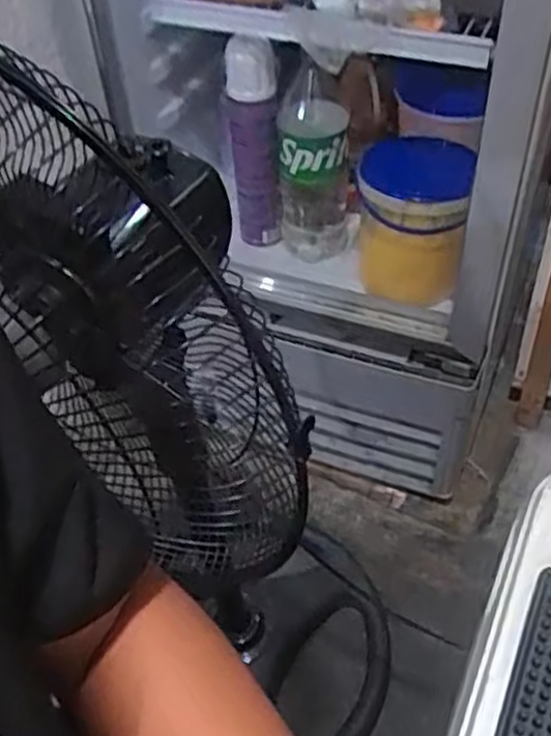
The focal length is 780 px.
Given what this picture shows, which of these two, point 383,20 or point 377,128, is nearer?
point 383,20

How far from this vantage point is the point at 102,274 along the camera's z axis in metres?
0.473

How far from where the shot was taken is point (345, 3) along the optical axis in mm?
908

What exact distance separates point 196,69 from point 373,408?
526mm

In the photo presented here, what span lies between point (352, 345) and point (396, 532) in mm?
329

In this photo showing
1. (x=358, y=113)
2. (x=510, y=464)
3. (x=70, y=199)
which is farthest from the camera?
(x=510, y=464)

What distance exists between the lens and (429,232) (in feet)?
3.156

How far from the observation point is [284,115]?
39.66 inches

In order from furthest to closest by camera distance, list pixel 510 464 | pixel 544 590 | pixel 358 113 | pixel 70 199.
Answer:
pixel 510 464, pixel 358 113, pixel 70 199, pixel 544 590

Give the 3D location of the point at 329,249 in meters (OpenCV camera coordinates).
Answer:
(0.082, -0.179, 1.180)

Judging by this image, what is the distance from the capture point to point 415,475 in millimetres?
1201

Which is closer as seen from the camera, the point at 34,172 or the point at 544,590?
the point at 544,590

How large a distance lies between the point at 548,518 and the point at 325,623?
0.769 m

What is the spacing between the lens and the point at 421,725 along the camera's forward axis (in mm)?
1001

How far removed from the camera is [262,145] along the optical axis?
1.045m

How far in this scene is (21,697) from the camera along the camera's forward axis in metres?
0.271

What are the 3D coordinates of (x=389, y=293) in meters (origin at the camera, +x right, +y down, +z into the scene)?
(0.161, -0.104, 1.091)

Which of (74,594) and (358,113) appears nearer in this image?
(74,594)

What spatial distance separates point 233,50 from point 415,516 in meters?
0.736

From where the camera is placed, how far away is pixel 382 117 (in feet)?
3.709

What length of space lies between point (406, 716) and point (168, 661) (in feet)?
2.600

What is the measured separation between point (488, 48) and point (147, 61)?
0.454 m

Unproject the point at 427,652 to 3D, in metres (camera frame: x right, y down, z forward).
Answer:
(0.204, 0.382, 1.033)
